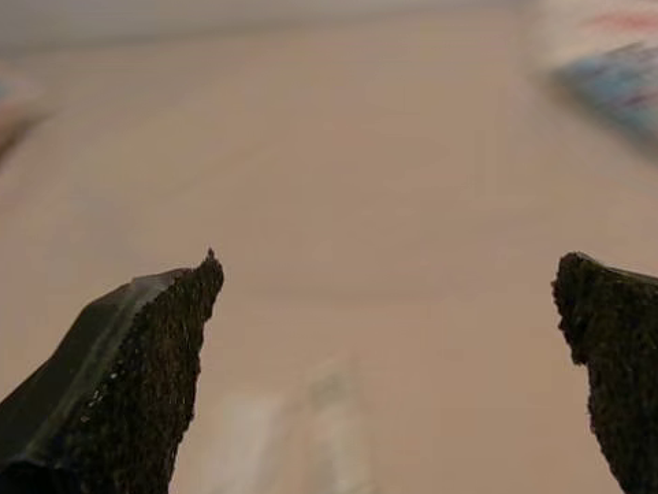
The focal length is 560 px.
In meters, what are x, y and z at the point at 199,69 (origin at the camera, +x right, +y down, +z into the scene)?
(-0.215, -0.294, 0.910)

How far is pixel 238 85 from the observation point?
84.9 cm

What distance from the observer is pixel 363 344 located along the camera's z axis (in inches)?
18.15

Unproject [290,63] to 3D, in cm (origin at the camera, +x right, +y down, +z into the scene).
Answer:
(-6.0, -28.9, 86.8)

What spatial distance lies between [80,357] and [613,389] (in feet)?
0.258

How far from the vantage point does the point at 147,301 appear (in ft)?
0.261

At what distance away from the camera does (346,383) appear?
437mm

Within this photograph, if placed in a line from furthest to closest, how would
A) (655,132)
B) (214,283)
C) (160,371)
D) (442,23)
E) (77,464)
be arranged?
(442,23) > (655,132) > (214,283) > (160,371) > (77,464)

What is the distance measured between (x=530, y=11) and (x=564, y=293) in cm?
88.2

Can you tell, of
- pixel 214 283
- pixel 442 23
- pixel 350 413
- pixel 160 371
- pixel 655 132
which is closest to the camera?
pixel 160 371

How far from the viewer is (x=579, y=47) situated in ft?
2.173

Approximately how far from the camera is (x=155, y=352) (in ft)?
0.259

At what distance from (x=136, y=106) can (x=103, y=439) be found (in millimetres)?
881

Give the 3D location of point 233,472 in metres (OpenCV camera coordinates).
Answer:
(-0.069, 0.162, 0.401)

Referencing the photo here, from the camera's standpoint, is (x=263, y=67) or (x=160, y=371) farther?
(x=263, y=67)

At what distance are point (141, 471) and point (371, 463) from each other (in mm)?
342

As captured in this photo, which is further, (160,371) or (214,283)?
(214,283)

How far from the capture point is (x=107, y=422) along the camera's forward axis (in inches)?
2.55

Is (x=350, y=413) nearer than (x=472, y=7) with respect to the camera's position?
Yes

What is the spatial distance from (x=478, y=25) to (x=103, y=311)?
890 millimetres

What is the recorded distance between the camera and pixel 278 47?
36.16 inches

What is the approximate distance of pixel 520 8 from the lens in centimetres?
86.8
